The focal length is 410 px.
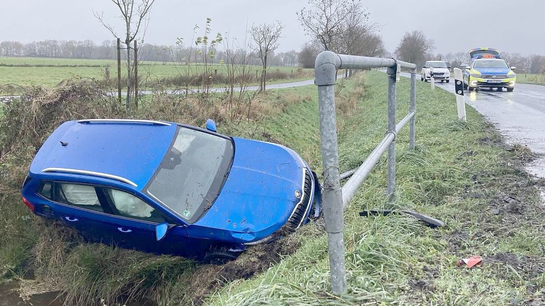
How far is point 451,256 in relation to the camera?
8.50 ft

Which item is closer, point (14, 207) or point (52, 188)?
point (52, 188)

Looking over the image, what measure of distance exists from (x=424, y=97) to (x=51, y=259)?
11.8 metres

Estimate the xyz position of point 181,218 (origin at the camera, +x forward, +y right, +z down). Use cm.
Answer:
(416, -93, 66)

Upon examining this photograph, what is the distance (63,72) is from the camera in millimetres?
35250

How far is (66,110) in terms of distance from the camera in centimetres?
775

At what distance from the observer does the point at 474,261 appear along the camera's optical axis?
246 centimetres

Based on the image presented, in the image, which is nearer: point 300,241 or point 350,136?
point 300,241

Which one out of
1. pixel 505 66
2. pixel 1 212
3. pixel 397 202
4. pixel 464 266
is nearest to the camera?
pixel 464 266

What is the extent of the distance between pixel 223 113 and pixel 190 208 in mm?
6229

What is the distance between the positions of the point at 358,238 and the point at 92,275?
3.67m

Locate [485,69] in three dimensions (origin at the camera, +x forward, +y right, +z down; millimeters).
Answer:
(16672, 8697, -3431)

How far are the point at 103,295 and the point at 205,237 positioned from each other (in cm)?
169

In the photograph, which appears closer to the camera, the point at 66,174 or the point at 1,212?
the point at 66,174

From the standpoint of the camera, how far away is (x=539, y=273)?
227 centimetres

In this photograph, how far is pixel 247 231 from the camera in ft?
13.3

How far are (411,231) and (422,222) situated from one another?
9.2 inches

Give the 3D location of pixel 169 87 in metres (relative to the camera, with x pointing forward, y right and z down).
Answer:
(10.39, -2.61, -1.67)

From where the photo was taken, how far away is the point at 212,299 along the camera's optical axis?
3445 millimetres

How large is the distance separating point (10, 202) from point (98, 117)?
90.1 inches

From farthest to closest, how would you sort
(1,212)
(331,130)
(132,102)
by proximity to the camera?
(132,102) → (1,212) → (331,130)

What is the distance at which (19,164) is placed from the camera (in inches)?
268

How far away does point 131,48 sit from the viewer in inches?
354
